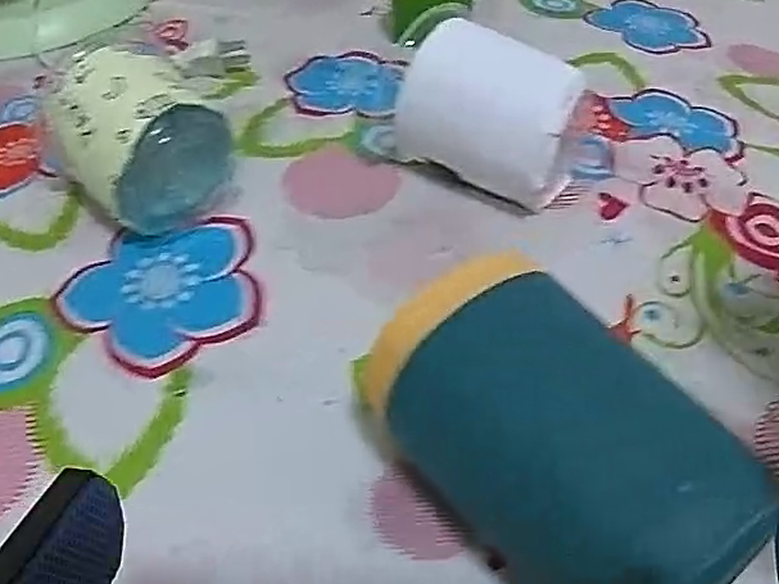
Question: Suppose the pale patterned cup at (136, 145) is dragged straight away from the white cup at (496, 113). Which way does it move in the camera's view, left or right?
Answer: left

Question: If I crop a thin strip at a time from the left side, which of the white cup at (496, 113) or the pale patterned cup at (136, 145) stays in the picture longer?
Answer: the white cup

